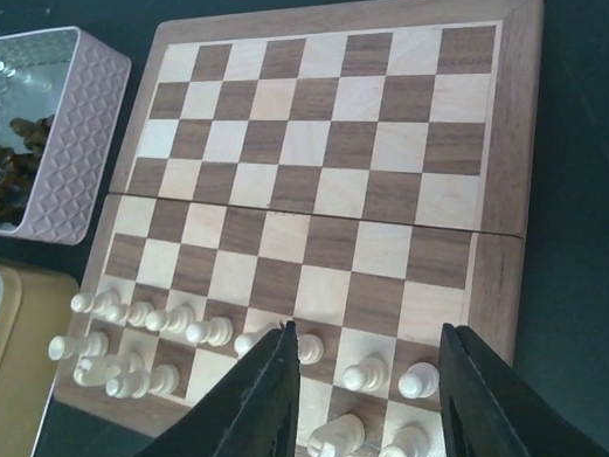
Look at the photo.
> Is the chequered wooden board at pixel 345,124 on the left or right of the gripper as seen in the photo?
left
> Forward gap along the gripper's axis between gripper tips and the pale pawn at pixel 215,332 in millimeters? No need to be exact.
125 millimeters
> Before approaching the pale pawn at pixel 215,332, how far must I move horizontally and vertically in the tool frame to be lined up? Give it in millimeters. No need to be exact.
left: 84 millimeters, down: 112 millimeters
